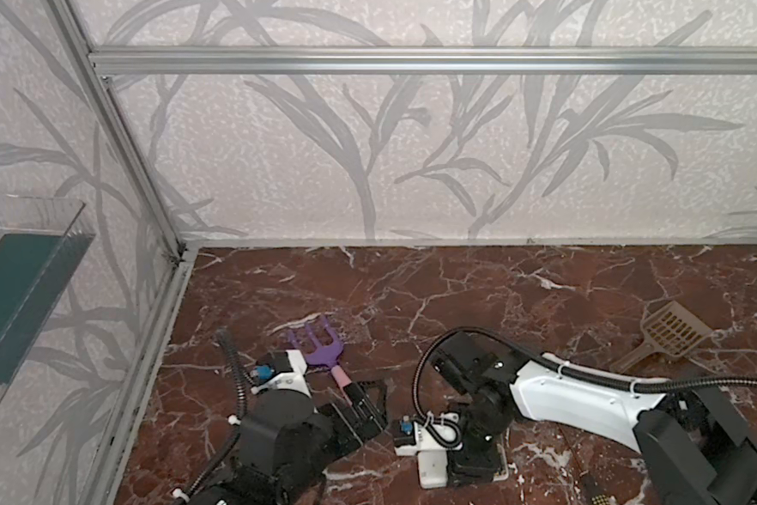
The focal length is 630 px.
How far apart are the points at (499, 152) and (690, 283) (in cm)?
44.0
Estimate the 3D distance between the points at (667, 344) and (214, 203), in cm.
87.9
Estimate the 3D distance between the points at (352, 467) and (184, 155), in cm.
63.0
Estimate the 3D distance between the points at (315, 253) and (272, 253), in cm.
8.5
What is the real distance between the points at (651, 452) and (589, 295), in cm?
64.0
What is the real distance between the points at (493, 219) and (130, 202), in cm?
67.2
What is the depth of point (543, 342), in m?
1.105
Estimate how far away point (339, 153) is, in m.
1.130
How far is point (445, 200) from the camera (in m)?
1.216
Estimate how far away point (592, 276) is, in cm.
120.7
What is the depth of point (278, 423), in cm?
59.7
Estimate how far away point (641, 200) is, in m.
1.227
